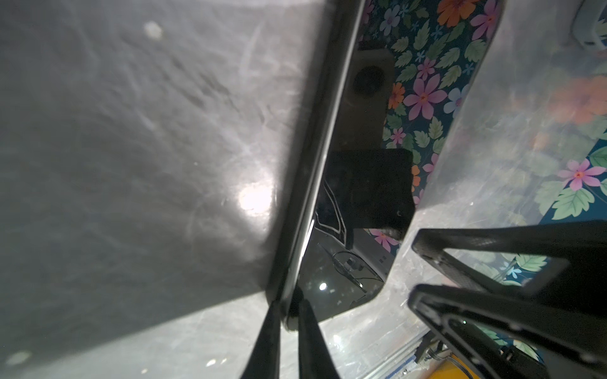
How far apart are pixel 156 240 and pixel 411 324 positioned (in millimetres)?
328

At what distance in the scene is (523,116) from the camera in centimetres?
17.1

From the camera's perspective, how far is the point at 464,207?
0.630ft

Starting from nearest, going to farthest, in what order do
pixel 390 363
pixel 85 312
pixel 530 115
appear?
pixel 85 312 < pixel 530 115 < pixel 390 363

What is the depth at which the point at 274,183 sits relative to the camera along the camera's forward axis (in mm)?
79

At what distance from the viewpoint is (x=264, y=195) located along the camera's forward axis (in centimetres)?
7.9

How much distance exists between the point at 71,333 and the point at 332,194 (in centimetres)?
9.8

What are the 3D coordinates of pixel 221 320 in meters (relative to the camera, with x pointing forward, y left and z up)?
(0.097, 0.032, -0.055)

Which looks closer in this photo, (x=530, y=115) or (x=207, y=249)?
(x=207, y=249)

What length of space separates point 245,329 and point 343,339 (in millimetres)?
116

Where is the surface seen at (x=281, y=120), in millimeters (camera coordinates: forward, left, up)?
(70, 3, 22)

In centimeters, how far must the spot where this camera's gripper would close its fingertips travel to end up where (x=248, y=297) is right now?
2.1

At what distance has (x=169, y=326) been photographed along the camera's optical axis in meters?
0.083

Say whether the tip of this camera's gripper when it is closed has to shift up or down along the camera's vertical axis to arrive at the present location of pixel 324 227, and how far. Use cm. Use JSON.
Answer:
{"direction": "up", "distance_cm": 3.6}

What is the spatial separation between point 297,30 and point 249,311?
0.362 feet

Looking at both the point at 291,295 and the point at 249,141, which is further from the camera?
the point at 291,295

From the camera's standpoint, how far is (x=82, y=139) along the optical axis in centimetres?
4.8

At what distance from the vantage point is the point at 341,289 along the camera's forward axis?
113 mm

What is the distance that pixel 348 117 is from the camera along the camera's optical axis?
0.081 meters

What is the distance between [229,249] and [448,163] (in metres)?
0.148

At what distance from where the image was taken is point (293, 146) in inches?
3.01

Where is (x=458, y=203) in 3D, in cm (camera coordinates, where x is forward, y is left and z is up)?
(18.2, -14.5, -1.0)

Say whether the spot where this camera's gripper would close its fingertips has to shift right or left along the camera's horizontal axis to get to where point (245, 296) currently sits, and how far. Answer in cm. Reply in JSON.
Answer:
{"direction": "left", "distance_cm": 2.1}

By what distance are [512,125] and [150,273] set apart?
256 mm

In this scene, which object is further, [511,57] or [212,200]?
[511,57]

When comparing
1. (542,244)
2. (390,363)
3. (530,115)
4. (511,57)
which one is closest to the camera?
(542,244)

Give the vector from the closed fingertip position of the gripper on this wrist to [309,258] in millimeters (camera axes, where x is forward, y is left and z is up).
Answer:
(1, -9, 23)
